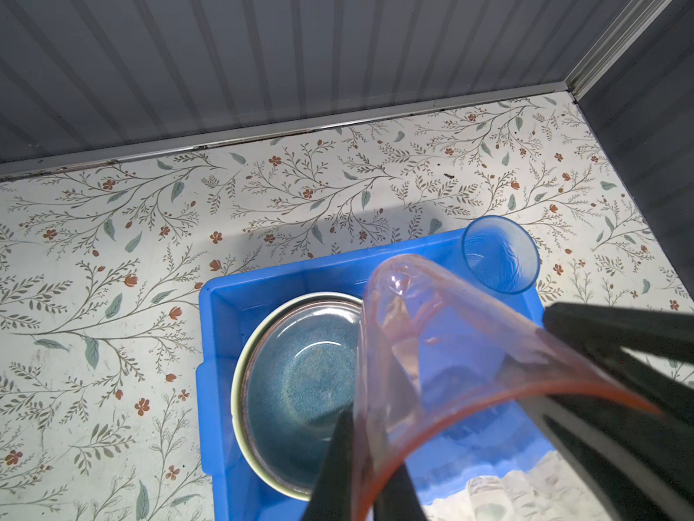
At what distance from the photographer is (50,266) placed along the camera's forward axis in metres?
0.40

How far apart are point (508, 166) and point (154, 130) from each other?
594mm

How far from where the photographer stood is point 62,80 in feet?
1.26

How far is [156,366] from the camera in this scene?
0.37 m

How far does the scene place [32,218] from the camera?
42.0 centimetres

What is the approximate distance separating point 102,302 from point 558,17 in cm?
80.1

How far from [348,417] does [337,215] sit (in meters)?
0.38

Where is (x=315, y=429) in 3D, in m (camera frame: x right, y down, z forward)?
(-0.029, 0.151, 0.282)

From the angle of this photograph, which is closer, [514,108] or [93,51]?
[93,51]

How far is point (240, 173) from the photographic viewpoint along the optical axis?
0.47m

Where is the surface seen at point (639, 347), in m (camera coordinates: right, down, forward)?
(0.076, 0.021, 0.071)

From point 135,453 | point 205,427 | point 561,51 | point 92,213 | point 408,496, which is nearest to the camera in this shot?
point 408,496

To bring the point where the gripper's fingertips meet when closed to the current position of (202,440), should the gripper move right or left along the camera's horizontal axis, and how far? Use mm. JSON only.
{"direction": "left", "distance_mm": 132}

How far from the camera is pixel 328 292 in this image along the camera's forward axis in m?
0.28

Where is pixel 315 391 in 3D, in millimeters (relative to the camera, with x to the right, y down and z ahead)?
(-30, 123, 297)

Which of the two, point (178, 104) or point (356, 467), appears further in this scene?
point (178, 104)

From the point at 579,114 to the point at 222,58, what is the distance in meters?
0.65

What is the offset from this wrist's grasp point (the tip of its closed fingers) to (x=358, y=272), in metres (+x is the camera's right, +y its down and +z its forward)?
(0.011, -0.037, 0.272)

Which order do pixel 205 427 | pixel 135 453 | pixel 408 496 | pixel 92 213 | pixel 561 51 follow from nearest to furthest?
pixel 408 496, pixel 205 427, pixel 135 453, pixel 92 213, pixel 561 51

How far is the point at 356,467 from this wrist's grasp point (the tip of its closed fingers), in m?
0.02

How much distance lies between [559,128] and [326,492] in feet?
2.29

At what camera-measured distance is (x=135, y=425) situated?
1.159 ft

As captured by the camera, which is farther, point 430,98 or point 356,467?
point 430,98

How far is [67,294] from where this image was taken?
39.3 centimetres

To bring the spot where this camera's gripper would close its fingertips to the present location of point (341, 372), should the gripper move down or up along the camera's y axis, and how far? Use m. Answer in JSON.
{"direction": "down", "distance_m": 0.058}

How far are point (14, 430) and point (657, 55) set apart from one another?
3.455ft

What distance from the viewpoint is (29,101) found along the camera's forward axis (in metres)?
0.40
